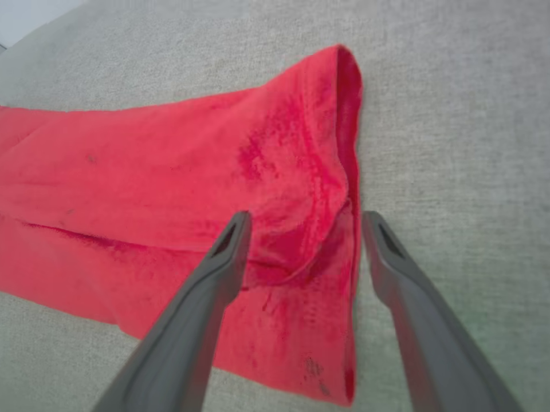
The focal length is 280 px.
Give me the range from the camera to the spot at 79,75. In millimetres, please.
Around 280 millimetres

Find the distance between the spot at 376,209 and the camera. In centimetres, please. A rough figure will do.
Around 12 centimetres

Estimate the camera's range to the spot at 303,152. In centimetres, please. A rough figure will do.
Around 12 centimetres

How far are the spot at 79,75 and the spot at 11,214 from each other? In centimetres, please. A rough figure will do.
Around 15 centimetres

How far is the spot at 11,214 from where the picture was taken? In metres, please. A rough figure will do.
Around 0.20 metres

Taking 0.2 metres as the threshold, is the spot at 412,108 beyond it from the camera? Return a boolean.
False

